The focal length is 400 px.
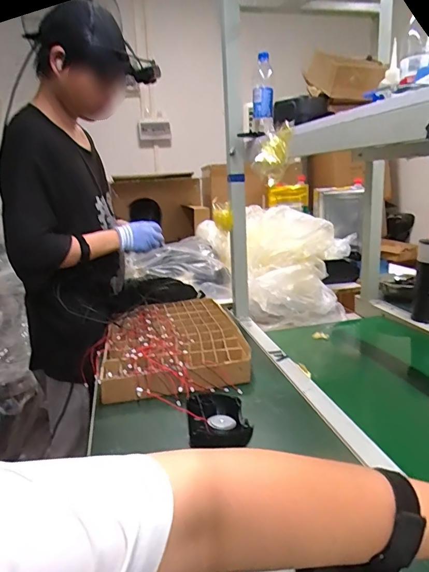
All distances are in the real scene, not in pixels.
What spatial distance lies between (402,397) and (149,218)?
90.2 centimetres

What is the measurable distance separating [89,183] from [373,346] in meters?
0.947

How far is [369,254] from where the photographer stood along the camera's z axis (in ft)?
4.220

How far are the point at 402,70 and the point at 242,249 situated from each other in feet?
1.898

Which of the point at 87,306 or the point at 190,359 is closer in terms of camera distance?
the point at 190,359

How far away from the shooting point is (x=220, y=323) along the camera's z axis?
102.5 cm

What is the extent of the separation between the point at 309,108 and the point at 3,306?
3.873 feet

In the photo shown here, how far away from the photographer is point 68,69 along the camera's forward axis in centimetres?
92.2

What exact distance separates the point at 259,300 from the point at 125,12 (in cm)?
208.9

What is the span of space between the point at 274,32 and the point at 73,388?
3.487 ft

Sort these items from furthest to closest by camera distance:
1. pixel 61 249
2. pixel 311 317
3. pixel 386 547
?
1. pixel 311 317
2. pixel 61 249
3. pixel 386 547

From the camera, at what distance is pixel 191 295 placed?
1340mm

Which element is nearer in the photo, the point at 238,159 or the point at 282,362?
the point at 282,362

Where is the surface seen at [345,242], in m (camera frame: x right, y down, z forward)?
(0.546, -0.180, 1.654)

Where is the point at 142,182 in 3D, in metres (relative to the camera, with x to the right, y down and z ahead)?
(-0.416, -0.595, 2.292)

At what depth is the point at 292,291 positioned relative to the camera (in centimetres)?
121.8

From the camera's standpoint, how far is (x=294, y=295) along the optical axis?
121.9 centimetres

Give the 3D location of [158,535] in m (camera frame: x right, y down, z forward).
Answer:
(-0.033, 0.150, 0.239)

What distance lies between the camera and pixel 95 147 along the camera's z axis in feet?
3.426

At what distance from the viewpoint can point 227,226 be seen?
1140 mm

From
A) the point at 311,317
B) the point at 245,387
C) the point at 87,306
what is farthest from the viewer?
the point at 311,317

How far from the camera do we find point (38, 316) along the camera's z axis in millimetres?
1054
